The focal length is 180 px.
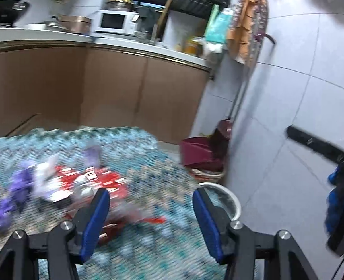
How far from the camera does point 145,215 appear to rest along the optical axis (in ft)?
0.90

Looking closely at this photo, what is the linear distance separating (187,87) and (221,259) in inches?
49.89

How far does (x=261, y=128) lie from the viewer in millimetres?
780

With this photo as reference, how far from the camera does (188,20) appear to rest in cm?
146.2

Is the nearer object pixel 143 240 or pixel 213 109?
pixel 143 240

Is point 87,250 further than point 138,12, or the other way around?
point 138,12

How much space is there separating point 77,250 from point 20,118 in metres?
0.73

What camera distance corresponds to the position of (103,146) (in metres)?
0.49

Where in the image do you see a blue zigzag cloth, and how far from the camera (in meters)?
(142, 275), 0.211 meters

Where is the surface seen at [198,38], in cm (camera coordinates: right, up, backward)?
(21.2, 73.7, -111.5)

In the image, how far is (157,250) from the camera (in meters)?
0.26

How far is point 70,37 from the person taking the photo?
2.321 ft

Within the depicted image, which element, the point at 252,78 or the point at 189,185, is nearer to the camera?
the point at 189,185

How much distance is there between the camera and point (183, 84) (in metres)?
1.23

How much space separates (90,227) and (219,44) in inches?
41.85

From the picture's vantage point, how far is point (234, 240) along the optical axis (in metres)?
0.07

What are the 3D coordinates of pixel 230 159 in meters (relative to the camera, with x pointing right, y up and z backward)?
(0.355, -0.118, -1.009)

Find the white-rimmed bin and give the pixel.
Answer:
(225,200)

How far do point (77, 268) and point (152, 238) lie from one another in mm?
144
